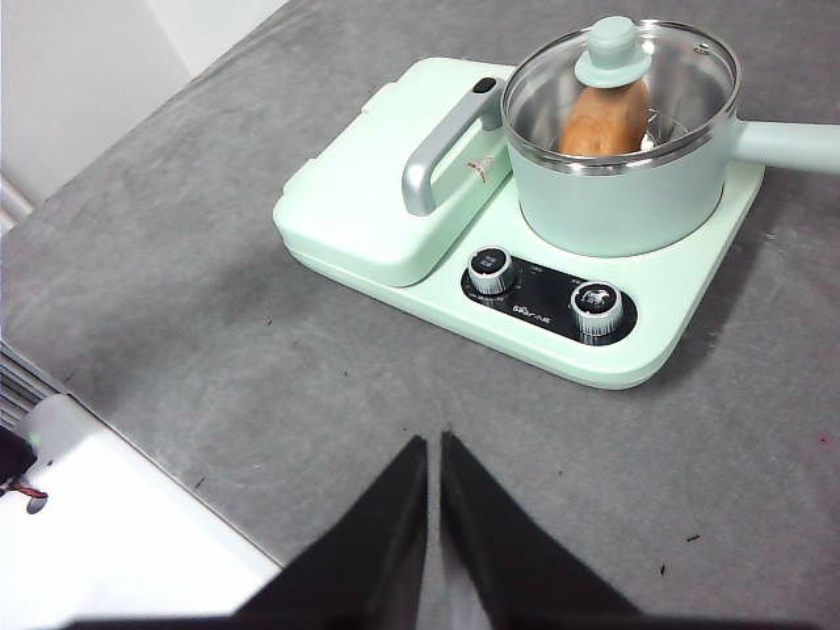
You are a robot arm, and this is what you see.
When a scanner sweeps this picture from top to bottom, does it reach the knob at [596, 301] later than the orange-brown potato?
A. yes
B. no

A. yes

Would you be wrong to say the orange-brown potato is in neither the centre nor the right of the picture?
A. yes
B. no

A. yes

Is the knob closer to the left or right edge of the photo?
A. right
B. left

A. right

